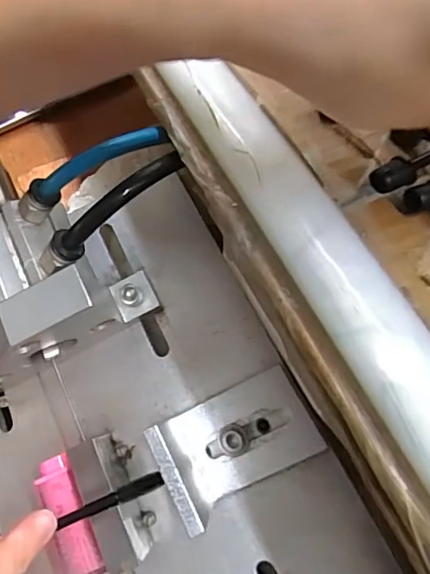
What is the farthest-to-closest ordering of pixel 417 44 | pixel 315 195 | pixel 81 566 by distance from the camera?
pixel 81 566 > pixel 315 195 > pixel 417 44

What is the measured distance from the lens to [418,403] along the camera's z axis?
166mm

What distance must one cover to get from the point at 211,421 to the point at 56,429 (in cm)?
7.8

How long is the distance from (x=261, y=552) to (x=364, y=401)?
105 millimetres

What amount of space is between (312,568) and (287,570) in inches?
0.40

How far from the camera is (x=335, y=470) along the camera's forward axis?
24.9cm

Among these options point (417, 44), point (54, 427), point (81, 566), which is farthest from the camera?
point (54, 427)

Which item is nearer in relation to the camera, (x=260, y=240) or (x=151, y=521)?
(x=260, y=240)

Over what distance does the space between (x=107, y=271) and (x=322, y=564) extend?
155mm

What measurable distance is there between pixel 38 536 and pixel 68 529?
0.019 meters

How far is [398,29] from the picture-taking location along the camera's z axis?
0.116m

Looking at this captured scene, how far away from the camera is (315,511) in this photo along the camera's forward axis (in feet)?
0.813

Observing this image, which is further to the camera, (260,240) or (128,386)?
(128,386)

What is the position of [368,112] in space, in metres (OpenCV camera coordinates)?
(0.037, -0.046, 0.138)

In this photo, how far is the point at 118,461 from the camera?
247 millimetres

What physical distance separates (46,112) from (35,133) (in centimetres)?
1.8

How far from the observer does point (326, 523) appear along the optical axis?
0.247 meters

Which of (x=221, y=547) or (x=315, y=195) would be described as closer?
(x=315, y=195)

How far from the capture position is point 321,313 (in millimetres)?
174

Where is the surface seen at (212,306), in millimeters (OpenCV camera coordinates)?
(-5, 7, 265)

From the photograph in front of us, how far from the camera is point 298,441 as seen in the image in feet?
0.803

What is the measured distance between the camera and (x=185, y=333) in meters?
0.261

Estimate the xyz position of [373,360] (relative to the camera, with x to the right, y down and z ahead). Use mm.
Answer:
(42, 19, 168)
